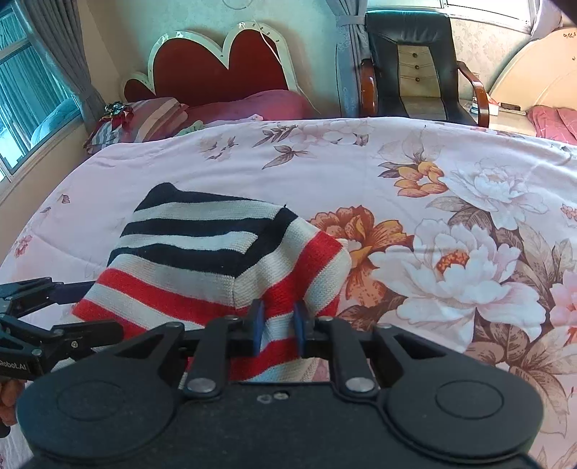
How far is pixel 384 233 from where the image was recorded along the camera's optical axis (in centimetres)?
21.1

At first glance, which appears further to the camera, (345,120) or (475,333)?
(345,120)

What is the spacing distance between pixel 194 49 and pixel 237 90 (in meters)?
0.415

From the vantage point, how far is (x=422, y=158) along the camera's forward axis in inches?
10.08

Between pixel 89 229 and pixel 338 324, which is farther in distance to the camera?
pixel 89 229

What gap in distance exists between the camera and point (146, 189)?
38.1 cm

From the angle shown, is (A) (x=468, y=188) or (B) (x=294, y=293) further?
(A) (x=468, y=188)

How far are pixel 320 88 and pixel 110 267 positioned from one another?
5.145ft

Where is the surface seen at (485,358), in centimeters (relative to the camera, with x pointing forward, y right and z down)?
(12.2, 12.8, 7.1)

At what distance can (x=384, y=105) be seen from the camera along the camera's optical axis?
3.615 feet

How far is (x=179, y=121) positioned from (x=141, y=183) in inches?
51.53

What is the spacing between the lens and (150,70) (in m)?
1.478

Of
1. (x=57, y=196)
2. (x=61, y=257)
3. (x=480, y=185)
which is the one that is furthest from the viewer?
(x=57, y=196)

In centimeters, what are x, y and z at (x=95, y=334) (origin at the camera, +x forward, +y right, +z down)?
(13.8, -12.3, 5.8)

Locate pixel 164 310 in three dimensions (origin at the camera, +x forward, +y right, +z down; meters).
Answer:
(0.157, -0.075, 0.042)

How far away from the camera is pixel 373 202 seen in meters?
0.236

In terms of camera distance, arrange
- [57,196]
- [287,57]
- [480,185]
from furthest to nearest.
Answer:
[287,57]
[57,196]
[480,185]

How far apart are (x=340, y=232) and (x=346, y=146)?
13.9 centimetres

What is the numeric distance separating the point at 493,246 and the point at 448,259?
47 mm

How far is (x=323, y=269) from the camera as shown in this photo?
0.156 metres

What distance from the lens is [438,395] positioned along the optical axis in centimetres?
4.6

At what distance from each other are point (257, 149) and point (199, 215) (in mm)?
188

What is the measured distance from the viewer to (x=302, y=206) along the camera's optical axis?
257 mm
